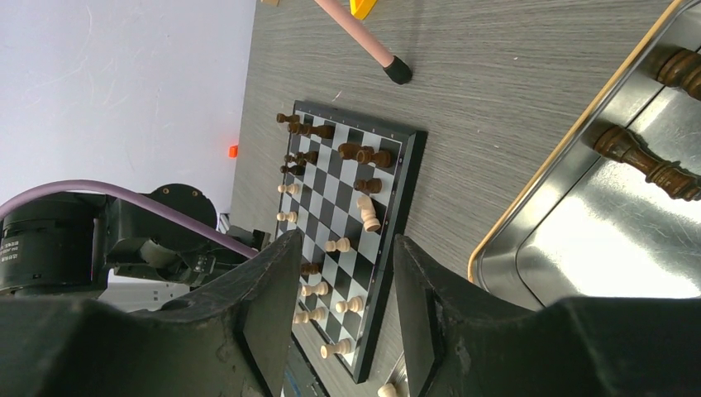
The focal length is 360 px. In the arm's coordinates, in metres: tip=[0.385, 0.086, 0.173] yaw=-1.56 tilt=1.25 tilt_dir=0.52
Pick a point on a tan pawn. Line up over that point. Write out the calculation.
Tan pawn: pixel (341, 347)
Where the gripper would land: (501, 238)
Offset right in the image: about -0.225 m
Offset up in the image: about -0.126 m
Image right, in the arm's axes = (cos(yaw), sin(yaw)) = (cos(-1.56), sin(-1.56)) = (0.011, -1.000)
Image up, in the arm's axes = (-sin(yaw), cos(yaw)) = (1.000, 0.011)
Move = offset right * image right + offset up * image up = -0.225 * (0.011, -1.000) + (-0.126) * (1.000, 0.011) = (-0.128, 0.224) m
Target = tip + move = (0.385, 0.086) + (-0.128, 0.224) = (0.257, 0.310) m
Length of the move = sqrt((-0.128)^2 + 0.224^2) = 0.258 m
Lined up to begin with (within 0.02 m)? 0.258 >= 0.02, so no
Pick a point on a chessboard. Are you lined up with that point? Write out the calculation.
Chessboard: pixel (356, 275)
Where the gripper would land: (501, 238)
Offset right in the image: about -0.204 m
Offset up in the image: about -0.043 m
Image right, in the arm's axes = (cos(yaw), sin(yaw)) = (cos(-1.56), sin(-1.56)) = (0.011, -1.000)
Image up, in the arm's axes = (-sin(yaw), cos(yaw)) = (1.000, 0.011)
Move = offset right * image right + offset up * image up = -0.204 * (0.011, -1.000) + (-0.043) * (1.000, 0.011) = (-0.045, 0.204) m
Target = tip + move = (0.385, 0.086) + (-0.045, 0.204) = (0.340, 0.290) m
Length of the move = sqrt((-0.045)^2 + 0.204^2) = 0.209 m
Lined up (within 0.02 m)? 0.209 >= 0.02, so no
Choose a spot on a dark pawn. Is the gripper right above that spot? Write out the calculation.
Dark pawn: pixel (369, 186)
Where the gripper would land: (501, 238)
Offset right in the image: about -0.162 m
Offset up in the image: about 0.051 m
Image right, in the arm's axes = (cos(yaw), sin(yaw)) = (cos(-1.56), sin(-1.56)) = (0.011, -1.000)
Image up, in the arm's axes = (-sin(yaw), cos(yaw)) = (1.000, 0.011)
Move = offset right * image right + offset up * image up = -0.162 * (0.011, -1.000) + 0.051 * (1.000, 0.011) = (0.049, 0.163) m
Target = tip + move = (0.385, 0.086) + (0.049, 0.163) = (0.434, 0.249) m
Length of the move = sqrt(0.049^2 + 0.163^2) = 0.170 m
Lined up (within 0.02 m)? 0.170 >= 0.02, so no
